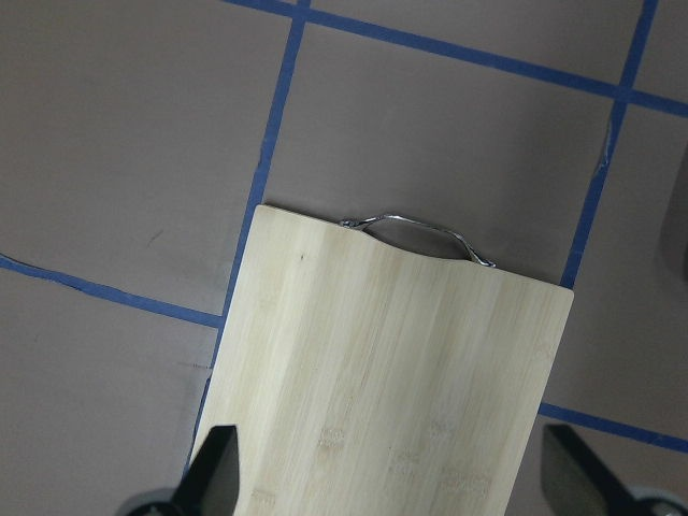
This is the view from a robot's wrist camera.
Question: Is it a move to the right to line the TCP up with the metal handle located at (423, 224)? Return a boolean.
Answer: true

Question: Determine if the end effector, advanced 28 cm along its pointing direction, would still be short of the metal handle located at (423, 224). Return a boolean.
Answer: false

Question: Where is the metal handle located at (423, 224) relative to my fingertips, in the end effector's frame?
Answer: right by 4.3 cm; up by 6.0 cm; forward by 21.9 cm

